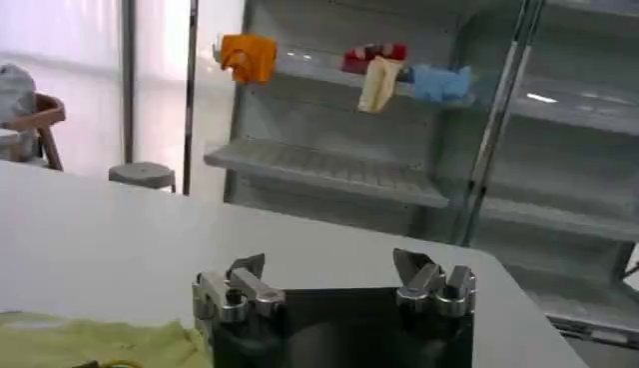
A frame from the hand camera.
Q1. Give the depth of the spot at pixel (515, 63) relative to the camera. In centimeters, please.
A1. 93.2 cm

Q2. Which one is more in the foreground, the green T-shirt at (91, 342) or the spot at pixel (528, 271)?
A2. The green T-shirt at (91, 342)

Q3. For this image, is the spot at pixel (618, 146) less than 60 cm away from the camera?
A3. No

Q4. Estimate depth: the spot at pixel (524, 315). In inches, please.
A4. 18.6 in

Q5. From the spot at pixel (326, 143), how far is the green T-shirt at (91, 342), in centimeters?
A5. 128.2 cm

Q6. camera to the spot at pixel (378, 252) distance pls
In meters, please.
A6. 0.579 m

